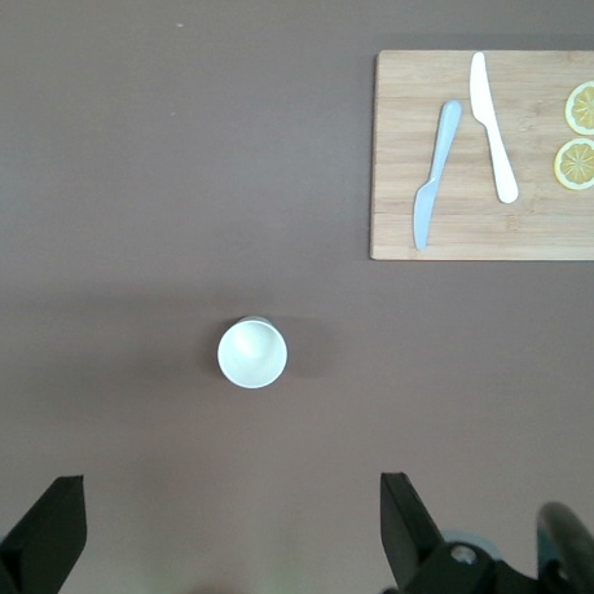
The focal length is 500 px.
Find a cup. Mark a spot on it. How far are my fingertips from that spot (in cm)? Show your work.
Where the fingertips would meet: at (232, 482), depth ≈ 16.4 cm
Cup: at (253, 352), depth ≈ 59.6 cm
Ahead = object depth - fingertip depth = 59.6 - 16.4 = 43.2 cm
Right of the fingertips ≈ -0.4 cm
Down from the fingertips ≈ 0.3 cm
Total distance = sqrt(ahead^2 + right^2 + down^2) = sqrt(43.2^2 + (-0.4)^2 + 0.3^2) = 43.2 cm
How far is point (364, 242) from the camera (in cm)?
60.9
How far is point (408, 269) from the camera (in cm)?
61.4
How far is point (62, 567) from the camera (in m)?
0.130
